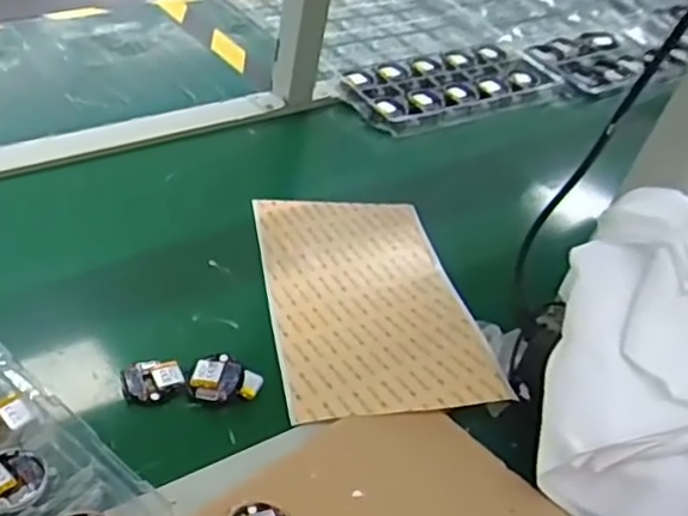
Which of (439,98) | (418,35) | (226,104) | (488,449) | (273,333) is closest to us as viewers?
(488,449)

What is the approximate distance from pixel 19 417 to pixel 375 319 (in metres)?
0.31

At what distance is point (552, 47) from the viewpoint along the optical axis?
1172 millimetres

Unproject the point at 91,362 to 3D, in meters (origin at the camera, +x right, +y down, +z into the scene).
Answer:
(-0.197, 0.080, 0.530)

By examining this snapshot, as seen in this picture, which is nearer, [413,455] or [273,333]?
[413,455]

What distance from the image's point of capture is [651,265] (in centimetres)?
51.6

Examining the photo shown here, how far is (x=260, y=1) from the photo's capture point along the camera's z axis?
1110 millimetres

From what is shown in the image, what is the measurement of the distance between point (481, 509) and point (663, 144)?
31.7 cm

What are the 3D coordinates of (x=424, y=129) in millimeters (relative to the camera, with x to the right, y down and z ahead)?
(90, -148, 933)

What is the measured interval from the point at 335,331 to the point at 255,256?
0.12 m

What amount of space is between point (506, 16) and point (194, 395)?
922 millimetres

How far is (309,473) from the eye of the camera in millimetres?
472

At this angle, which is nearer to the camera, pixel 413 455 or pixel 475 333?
pixel 413 455

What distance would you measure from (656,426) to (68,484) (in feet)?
1.20

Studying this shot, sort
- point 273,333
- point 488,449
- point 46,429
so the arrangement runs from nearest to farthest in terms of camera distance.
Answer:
1. point 46,429
2. point 488,449
3. point 273,333

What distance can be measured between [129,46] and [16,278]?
460 mm

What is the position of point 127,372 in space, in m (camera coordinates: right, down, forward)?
(-0.165, 0.087, 0.521)

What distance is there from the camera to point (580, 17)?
52.10 inches

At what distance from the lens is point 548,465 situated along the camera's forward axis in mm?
481

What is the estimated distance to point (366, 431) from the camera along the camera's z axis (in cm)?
51.1

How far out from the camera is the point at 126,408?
0.50m

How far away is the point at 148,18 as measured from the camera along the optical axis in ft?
3.42

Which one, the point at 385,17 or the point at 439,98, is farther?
the point at 385,17
